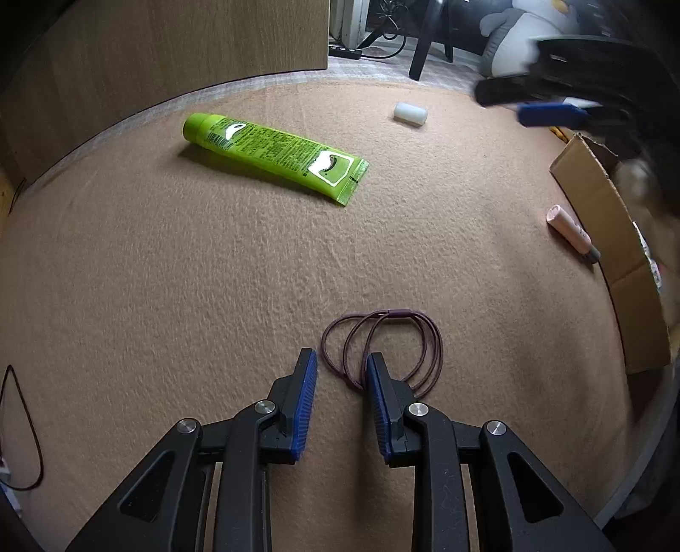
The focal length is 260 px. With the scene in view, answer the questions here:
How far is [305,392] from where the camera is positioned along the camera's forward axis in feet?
0.306

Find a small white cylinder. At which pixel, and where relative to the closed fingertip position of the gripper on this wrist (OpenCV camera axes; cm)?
[410,114], offset (6.3, -19.5, 6.6)

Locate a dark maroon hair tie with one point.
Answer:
(383, 346)

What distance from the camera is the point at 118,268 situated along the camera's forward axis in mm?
136

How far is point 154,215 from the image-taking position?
0.498 feet

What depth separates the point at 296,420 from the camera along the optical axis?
0.076 metres

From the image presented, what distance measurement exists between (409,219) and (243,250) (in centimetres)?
10.5

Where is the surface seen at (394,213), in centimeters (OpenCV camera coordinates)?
(3.4, -4.8, 16.3)

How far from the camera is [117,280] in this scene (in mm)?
133

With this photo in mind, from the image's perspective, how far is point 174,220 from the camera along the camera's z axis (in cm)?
15.1

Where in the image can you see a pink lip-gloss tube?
(572, 232)

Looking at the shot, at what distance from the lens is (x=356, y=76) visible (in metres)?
0.241

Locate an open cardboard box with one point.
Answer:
[604,238]

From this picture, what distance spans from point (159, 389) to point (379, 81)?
0.357 m

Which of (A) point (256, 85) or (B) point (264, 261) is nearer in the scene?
(B) point (264, 261)

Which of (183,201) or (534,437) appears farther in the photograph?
(183,201)

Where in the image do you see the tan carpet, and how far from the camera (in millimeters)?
(213, 276), 140 millimeters

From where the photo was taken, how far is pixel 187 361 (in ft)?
0.399

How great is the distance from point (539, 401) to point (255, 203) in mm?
230

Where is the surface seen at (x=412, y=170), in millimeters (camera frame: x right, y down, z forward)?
(53, -89, 179)

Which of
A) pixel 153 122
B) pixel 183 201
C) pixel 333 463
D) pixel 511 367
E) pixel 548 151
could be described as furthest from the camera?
pixel 548 151

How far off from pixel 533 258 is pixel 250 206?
208 millimetres

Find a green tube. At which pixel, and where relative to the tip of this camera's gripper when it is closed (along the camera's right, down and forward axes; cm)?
(276, 155), offset (-4.4, -12.6, 3.0)
